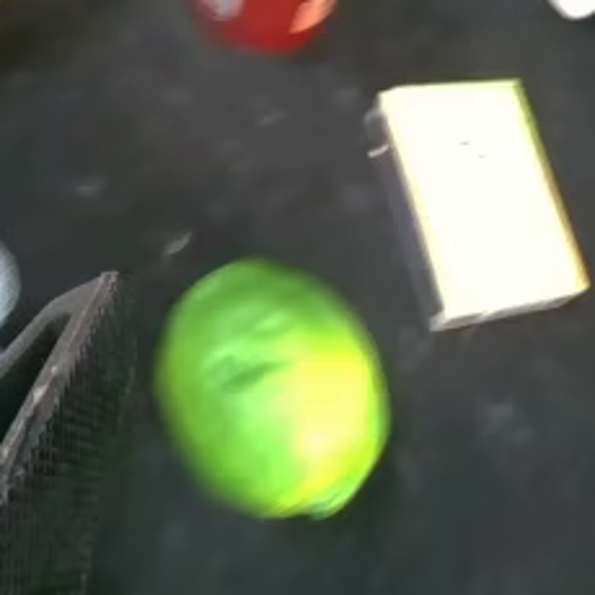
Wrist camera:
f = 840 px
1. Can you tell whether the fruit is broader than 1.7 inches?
yes
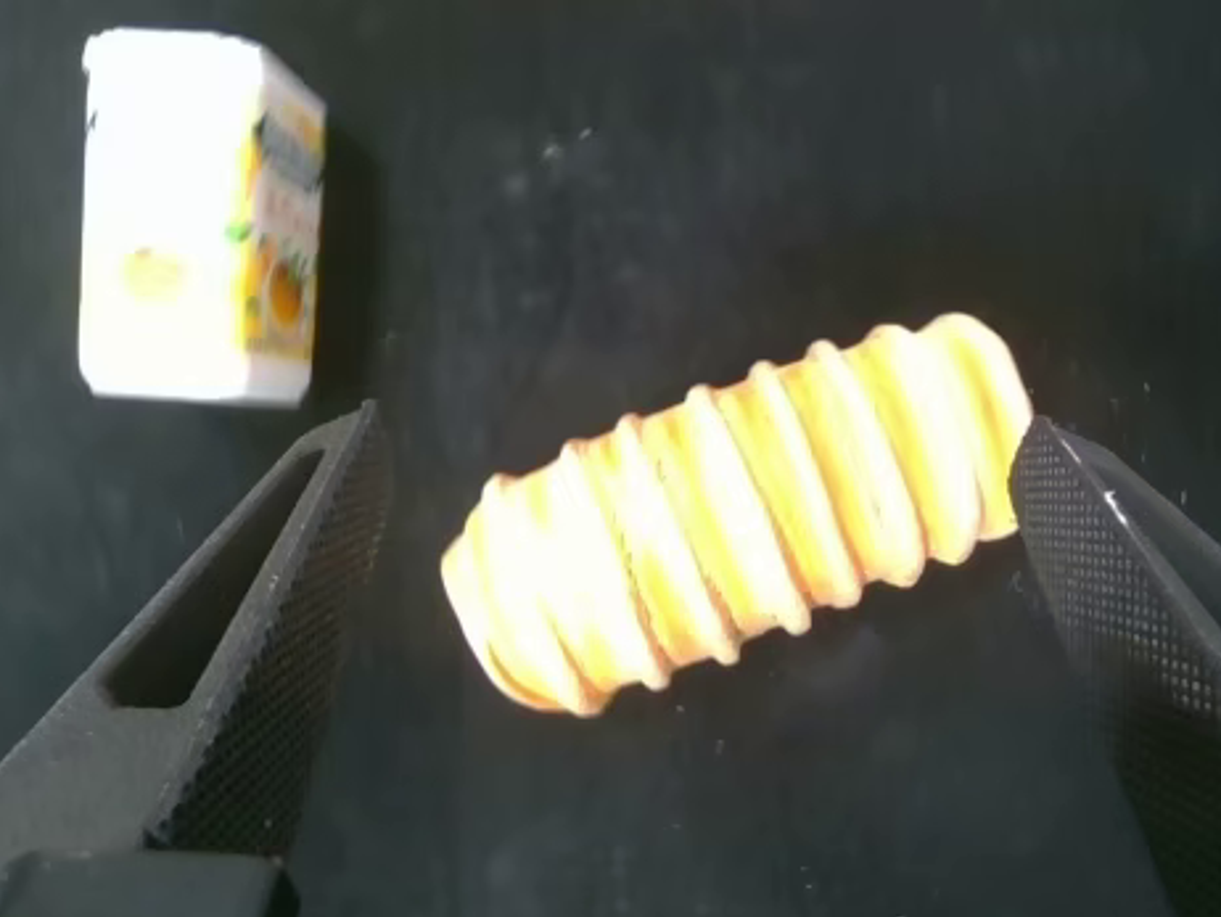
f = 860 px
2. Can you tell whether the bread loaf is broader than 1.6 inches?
yes
